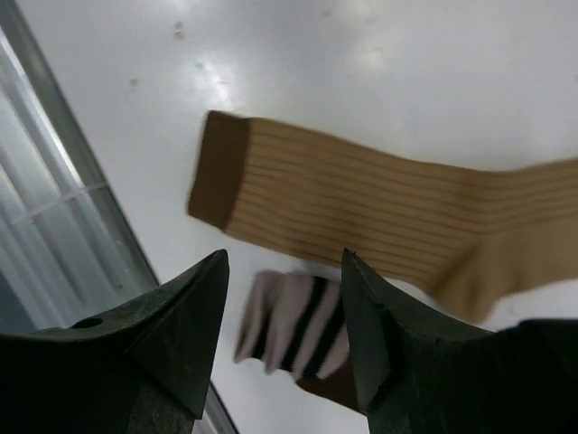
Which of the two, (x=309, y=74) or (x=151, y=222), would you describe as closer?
(x=309, y=74)

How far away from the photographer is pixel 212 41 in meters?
0.201

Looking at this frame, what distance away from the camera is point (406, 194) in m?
0.210

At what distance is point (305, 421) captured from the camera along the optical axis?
265 millimetres

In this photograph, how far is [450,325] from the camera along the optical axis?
0.241ft

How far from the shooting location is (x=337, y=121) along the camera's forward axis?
20.7 cm

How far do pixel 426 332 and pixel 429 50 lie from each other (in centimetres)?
17.5

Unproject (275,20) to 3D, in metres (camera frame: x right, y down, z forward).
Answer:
(-0.012, -0.108, 0.195)

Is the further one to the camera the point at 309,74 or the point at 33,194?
the point at 33,194

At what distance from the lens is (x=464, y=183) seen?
0.677 ft

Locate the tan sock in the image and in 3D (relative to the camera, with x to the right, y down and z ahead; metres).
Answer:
(361,217), at (0.039, 0.001, 0.215)

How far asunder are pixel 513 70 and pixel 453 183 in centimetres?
6.8

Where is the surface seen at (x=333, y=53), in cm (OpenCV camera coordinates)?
(2.1, -9.0, 19.7)

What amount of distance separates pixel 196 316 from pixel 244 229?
12.2 centimetres

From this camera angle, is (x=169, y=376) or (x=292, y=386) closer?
(x=169, y=376)

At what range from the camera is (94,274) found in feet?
0.797

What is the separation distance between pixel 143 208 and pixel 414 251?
174 mm

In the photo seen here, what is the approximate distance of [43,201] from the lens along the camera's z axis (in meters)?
0.231
